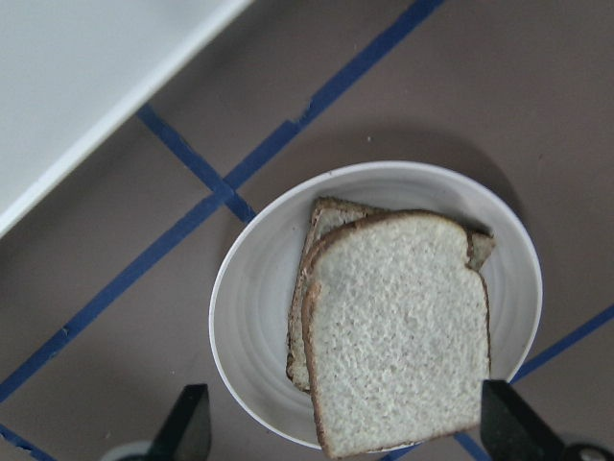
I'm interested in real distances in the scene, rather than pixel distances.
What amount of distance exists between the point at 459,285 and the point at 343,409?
9.7 cm

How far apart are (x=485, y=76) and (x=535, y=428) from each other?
0.185 m

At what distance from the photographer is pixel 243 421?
32.0 cm

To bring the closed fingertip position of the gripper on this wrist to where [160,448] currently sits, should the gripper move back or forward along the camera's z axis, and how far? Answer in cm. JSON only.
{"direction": "back", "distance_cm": 4.9}

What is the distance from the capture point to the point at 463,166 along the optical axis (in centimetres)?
25.7

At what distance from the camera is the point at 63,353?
0.287 metres

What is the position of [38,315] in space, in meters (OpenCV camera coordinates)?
(-0.167, 0.052, 0.275)

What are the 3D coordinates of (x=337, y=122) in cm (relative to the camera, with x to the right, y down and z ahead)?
(1.5, -5.9, 24.2)

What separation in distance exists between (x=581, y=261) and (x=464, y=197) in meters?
0.105

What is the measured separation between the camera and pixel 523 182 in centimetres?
26.3

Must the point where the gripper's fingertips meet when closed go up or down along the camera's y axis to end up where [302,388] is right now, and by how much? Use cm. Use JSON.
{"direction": "down", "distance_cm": 4.6}

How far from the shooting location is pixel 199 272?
27.1 centimetres

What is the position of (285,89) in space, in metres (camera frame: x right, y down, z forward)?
(-0.012, -0.074, 0.233)

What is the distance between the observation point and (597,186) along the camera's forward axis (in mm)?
267

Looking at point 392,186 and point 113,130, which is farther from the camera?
point 392,186

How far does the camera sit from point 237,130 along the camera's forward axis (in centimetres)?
24.0

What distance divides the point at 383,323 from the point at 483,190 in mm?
88

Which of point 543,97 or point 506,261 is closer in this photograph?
point 543,97

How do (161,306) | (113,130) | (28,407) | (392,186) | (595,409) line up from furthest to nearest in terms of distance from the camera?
1. (595,409)
2. (28,407)
3. (161,306)
4. (392,186)
5. (113,130)

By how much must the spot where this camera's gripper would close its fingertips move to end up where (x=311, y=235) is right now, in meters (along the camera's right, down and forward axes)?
(-0.011, -0.055, 0.088)

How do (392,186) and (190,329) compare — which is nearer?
(392,186)

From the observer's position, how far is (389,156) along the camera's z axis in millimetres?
251

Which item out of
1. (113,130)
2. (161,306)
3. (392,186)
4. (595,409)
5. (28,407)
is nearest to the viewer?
(113,130)

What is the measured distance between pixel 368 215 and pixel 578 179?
0.134 metres

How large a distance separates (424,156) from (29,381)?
29.1cm

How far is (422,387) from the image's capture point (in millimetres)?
255

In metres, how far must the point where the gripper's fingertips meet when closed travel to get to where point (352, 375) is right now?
0.095
